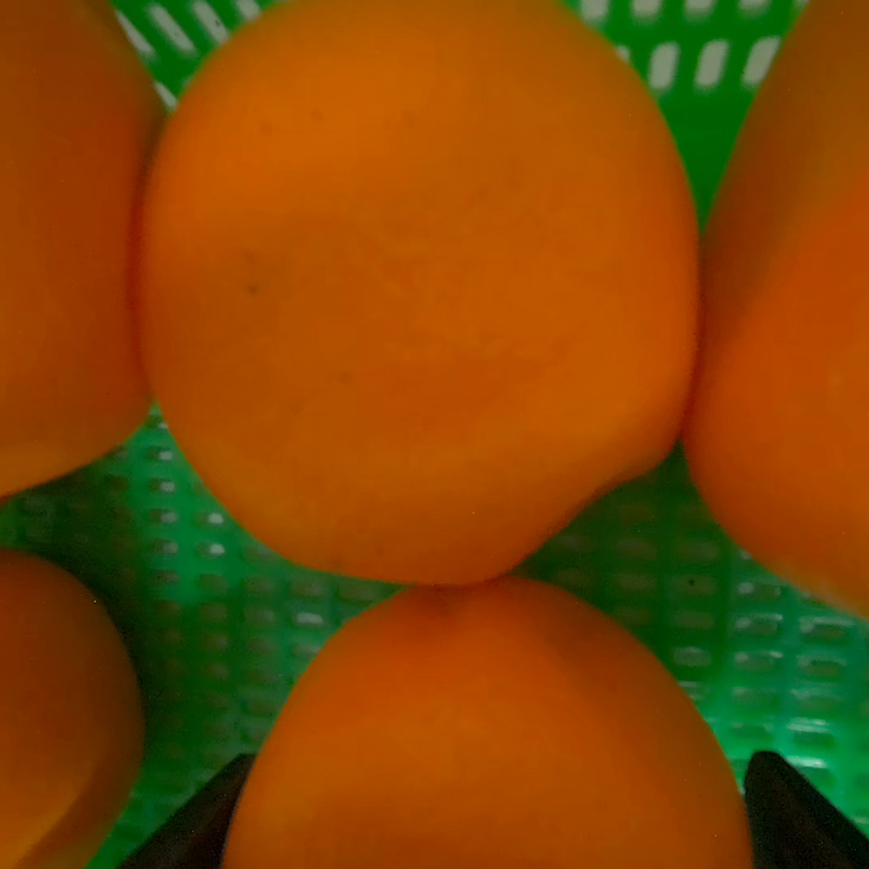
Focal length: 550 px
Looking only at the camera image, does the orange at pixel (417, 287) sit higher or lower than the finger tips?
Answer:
Higher.
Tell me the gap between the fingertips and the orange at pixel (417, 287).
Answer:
8.0cm.
